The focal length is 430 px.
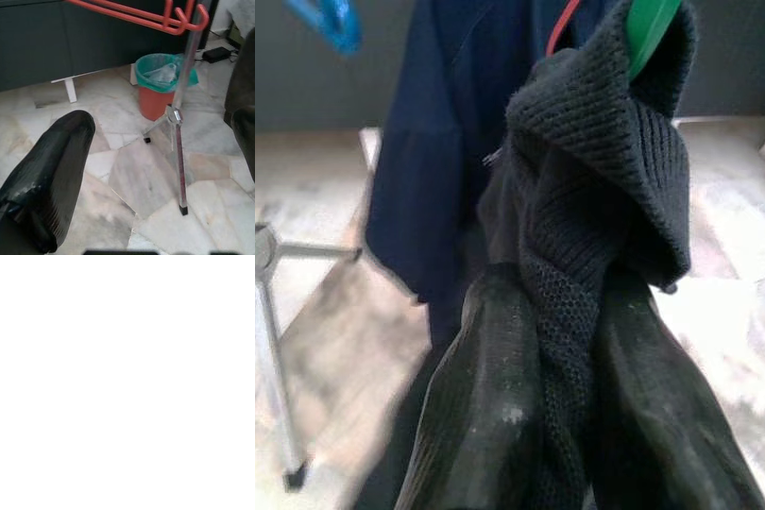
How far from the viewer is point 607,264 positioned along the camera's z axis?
69mm

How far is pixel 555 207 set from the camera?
2.69 inches

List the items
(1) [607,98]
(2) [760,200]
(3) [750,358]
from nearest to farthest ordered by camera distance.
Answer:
(1) [607,98] < (3) [750,358] < (2) [760,200]

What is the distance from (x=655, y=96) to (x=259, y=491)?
2.672 feet

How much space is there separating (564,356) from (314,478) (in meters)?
0.765

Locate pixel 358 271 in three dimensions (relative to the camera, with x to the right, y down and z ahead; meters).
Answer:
(-0.318, 0.034, 0.913)

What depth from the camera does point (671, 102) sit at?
0.222 ft

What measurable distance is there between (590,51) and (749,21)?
36.91 inches

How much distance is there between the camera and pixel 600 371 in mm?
63

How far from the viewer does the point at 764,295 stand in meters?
0.934

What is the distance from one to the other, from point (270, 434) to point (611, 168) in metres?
0.823

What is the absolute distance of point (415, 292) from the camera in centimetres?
52.7

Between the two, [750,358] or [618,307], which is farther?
[750,358]

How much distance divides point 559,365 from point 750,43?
981mm

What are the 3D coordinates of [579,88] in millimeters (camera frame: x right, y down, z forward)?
(10, -24, 61)

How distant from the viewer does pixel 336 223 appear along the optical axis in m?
0.980

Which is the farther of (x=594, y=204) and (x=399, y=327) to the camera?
(x=399, y=327)

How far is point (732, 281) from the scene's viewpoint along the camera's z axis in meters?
0.948

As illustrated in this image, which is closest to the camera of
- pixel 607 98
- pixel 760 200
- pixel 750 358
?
pixel 607 98

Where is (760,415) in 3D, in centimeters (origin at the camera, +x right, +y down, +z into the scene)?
(46.3, 29.6, 77.4)

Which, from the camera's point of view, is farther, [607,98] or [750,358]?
[750,358]

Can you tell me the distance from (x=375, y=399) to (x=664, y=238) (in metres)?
0.781

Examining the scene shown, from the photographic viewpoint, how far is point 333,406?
74.6cm
